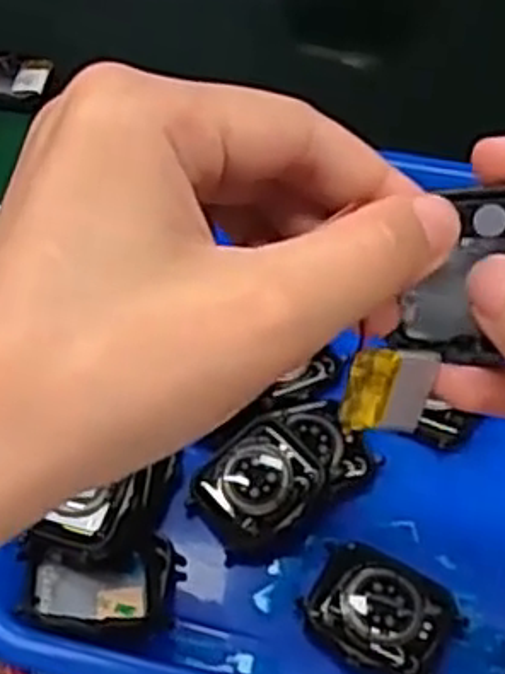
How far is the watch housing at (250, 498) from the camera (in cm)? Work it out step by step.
Opposite edges: (211, 531), (316, 455)
Real size ≈ 4.5 cm
Size in the image = √((316 − 211)² + (531 − 455)²) = 130 px
Focal length ≈ 990 px
Distance = focal length × real size / size in the image = 990 × 4.5 / 130 = 34.3 cm
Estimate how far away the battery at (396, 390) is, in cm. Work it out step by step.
Opposite edges: (345, 389), (433, 389)
Real size ≈ 1.9 cm
Size in the image = 433 − 345 = 88 px
Distance = focal length × real size / size in the image = 990 × 1.9 / 88 = 21.4 cm
